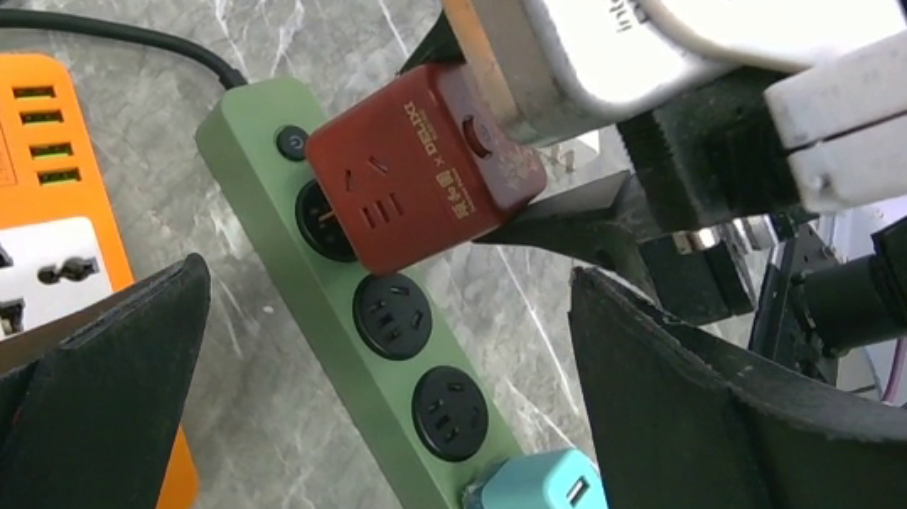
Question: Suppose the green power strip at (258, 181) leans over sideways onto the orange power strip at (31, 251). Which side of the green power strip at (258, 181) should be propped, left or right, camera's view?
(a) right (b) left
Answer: b

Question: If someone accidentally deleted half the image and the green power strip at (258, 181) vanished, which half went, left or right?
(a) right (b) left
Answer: b

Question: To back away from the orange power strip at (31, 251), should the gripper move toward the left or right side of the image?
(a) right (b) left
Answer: a

